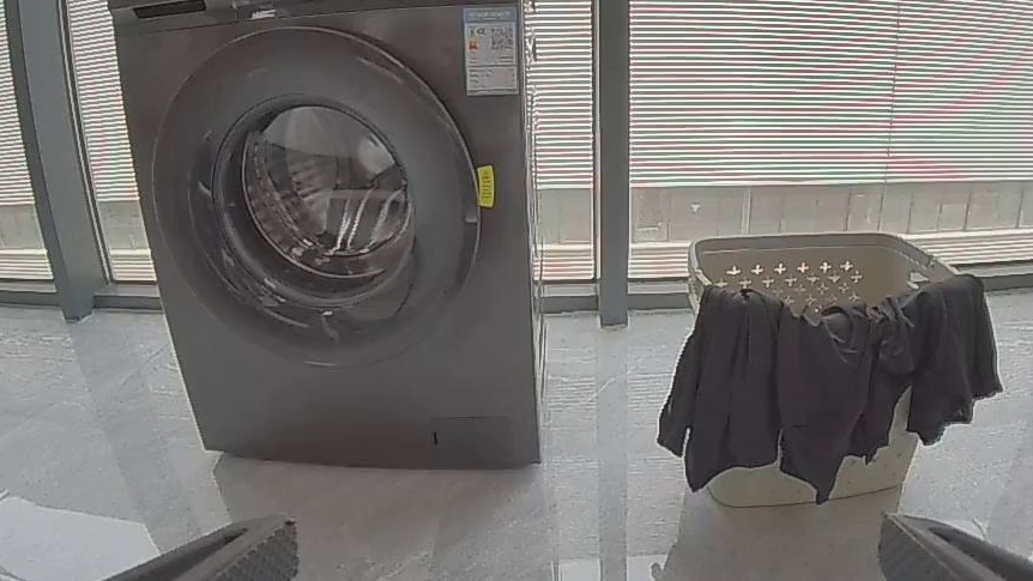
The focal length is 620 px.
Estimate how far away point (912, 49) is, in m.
1.414
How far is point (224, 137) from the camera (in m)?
0.787
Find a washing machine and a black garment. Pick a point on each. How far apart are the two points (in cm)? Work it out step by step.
Washing machine: pixel (326, 116), depth ~ 81.6 cm
Black garment: pixel (718, 417), depth ~ 75.9 cm
Gap across the image ~ 65.2 cm
Depth gap = 81.6 - 75.9 = 5.7 cm
Total distance = sqrt(gap across the image**2 + depth gap**2) = sqrt(65.2**2 + 5.7**2) = 65.4 cm
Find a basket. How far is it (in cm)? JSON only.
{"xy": [805, 270], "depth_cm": 99.4}
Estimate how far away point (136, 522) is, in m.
0.784
